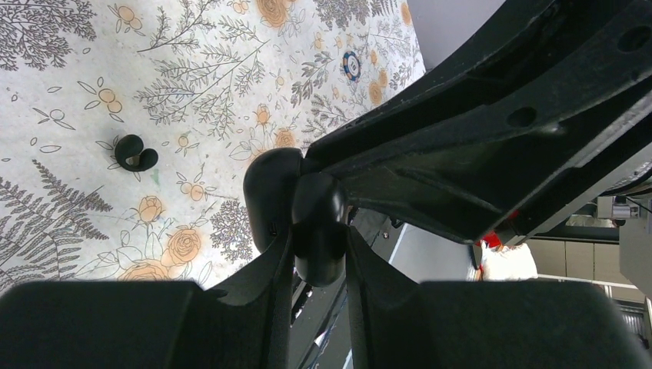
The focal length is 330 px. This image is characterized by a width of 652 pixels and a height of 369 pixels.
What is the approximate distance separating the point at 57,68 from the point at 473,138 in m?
0.234

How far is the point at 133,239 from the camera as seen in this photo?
228 millimetres

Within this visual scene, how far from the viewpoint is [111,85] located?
21.9 cm

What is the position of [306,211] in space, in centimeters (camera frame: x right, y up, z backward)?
(-0.8, -0.9, -12.7)

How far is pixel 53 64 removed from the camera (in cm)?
19.5

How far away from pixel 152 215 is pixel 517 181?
0.231 metres

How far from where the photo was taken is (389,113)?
0.137 meters

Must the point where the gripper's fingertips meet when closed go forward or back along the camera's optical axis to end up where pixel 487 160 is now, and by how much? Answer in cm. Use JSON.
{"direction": "back", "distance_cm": 2.0}

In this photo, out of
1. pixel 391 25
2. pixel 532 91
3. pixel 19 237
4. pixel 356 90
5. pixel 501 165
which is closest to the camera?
pixel 532 91

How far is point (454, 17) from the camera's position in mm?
658

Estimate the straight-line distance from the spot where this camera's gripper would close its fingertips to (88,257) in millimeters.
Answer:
161

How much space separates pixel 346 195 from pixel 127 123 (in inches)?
7.07

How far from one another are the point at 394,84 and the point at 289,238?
1.633 ft

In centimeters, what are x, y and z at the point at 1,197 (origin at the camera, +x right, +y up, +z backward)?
(-17.5, -0.5, -17.6)

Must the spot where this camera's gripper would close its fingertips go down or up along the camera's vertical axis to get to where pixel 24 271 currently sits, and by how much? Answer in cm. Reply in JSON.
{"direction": "down", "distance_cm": 2.8}

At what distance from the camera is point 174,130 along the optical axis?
0.253 metres

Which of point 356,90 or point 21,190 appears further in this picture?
point 356,90

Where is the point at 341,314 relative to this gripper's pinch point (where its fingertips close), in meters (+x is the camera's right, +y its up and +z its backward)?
(0.020, -0.142, -0.271)

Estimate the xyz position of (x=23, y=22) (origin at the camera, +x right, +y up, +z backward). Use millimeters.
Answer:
(-171, 93, -185)

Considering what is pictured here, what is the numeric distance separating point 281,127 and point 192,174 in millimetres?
115

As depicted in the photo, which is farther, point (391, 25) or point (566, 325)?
point (391, 25)

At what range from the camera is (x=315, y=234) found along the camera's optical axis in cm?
13.0

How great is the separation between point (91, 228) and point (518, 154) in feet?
0.791

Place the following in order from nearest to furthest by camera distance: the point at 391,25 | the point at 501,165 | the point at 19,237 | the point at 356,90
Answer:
the point at 501,165, the point at 19,237, the point at 356,90, the point at 391,25

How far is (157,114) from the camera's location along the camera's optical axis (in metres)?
0.243

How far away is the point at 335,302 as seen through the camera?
412 millimetres

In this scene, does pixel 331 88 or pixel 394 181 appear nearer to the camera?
pixel 394 181
